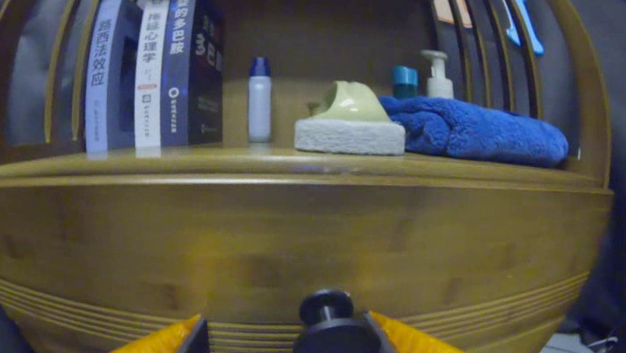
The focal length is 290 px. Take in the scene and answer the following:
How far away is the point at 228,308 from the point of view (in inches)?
5.17

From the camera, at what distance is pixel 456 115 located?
0.647 ft

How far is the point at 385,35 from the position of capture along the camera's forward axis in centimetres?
48.2

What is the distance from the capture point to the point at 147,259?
12.3cm

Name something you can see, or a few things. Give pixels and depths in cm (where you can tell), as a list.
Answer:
- folded blue towel (476,131): 19.6 cm
- blue cap (260,67): 38.1 cm
- white sponge (349,129): 17.0 cm
- pump bottle (439,77): 41.4 cm
- round black knob (333,335)

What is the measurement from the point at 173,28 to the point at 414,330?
0.406 metres

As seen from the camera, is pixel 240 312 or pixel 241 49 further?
pixel 241 49

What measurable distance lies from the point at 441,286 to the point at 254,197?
0.119 metres

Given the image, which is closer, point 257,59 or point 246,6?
point 257,59

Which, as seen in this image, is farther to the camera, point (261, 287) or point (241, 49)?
point (241, 49)

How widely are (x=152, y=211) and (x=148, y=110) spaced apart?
24.5cm

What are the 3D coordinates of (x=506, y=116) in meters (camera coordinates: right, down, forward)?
(0.166, -0.064, 0.207)

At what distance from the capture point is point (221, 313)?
131 mm

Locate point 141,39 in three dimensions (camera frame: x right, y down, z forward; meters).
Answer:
(-0.206, -0.207, 0.285)

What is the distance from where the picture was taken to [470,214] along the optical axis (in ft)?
0.465

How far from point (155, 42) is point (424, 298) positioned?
40.0 cm

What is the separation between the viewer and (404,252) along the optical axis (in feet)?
0.458

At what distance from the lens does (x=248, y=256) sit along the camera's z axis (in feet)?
0.425
